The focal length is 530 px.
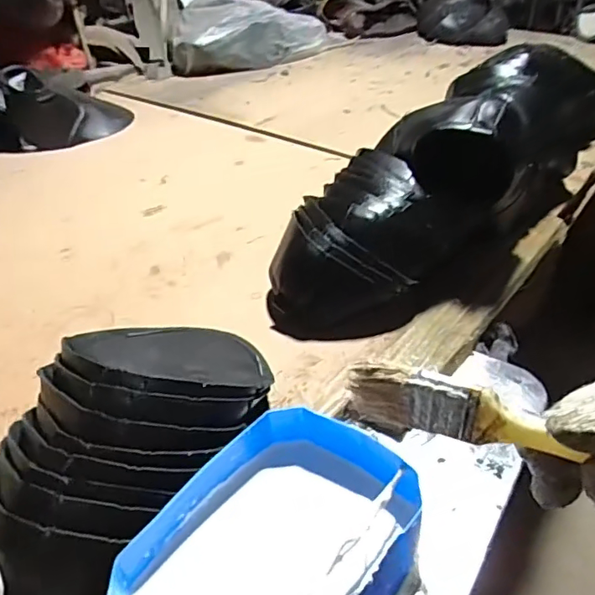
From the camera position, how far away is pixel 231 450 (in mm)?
392

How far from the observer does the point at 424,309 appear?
64.7 cm

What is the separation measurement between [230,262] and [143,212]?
21.6 centimetres

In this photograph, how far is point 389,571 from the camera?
1.037 feet

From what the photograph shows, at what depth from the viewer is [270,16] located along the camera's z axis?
55.68 inches

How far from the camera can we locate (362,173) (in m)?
0.677

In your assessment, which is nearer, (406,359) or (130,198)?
(406,359)

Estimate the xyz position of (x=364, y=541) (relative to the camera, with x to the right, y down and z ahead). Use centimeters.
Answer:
(4.1, 15.2, 32.6)

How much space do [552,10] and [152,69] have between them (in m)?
1.731

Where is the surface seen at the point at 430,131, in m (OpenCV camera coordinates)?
(0.157, -0.197, 0.635)

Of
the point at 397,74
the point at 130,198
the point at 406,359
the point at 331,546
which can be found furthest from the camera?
the point at 397,74

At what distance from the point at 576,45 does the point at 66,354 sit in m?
1.556

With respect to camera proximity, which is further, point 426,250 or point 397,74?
point 397,74

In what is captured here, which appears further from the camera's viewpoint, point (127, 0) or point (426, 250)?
point (127, 0)

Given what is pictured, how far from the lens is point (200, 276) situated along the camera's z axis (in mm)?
747

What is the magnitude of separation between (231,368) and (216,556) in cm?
22.9

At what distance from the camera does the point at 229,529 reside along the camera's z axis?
38.0cm

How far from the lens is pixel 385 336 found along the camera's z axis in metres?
0.625

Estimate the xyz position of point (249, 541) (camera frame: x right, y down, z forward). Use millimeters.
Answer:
(-33, 169, 365)

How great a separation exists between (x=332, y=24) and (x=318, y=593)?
174.3cm

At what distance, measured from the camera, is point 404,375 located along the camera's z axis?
25.3 cm

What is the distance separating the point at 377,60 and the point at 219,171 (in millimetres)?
698

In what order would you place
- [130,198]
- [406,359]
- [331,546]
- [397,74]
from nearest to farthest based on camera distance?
1. [331,546]
2. [406,359]
3. [130,198]
4. [397,74]
